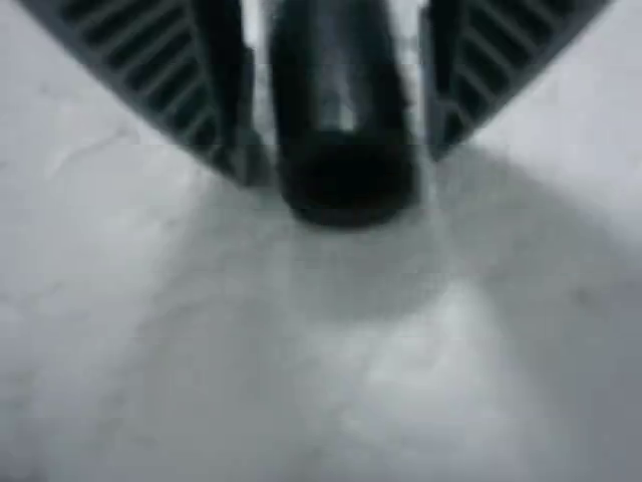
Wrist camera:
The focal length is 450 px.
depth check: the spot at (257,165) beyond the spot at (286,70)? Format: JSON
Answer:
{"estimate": true}
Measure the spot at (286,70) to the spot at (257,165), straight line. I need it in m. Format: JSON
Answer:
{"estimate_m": 0.027}
